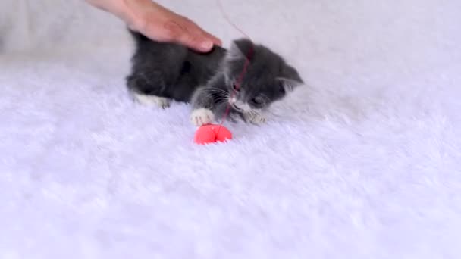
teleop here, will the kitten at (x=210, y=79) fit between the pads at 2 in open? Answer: No.
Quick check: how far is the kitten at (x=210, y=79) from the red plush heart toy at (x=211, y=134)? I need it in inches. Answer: 4.6 in.
